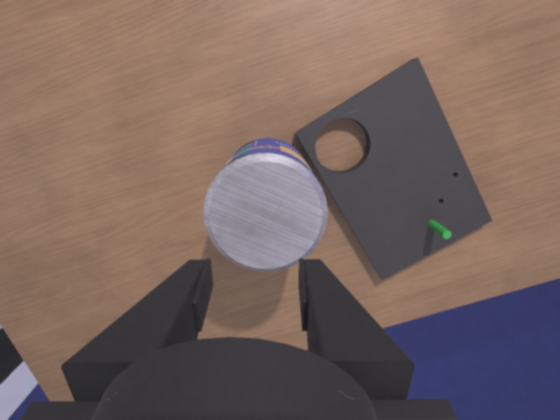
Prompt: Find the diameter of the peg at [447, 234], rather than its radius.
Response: About 0.7 cm

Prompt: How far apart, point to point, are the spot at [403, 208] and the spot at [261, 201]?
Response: About 15.9 cm

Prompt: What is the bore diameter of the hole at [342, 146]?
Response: About 4.6 cm

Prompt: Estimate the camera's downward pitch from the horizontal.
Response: About 73 deg

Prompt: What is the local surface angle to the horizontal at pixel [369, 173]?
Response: About 0 deg

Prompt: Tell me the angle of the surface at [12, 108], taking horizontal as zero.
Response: About 0 deg

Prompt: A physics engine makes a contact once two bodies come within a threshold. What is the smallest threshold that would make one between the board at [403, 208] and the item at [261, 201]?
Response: About 0.4 cm

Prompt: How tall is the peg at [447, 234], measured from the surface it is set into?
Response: About 2.8 cm

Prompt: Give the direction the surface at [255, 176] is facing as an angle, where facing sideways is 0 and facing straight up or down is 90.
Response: About 90 deg

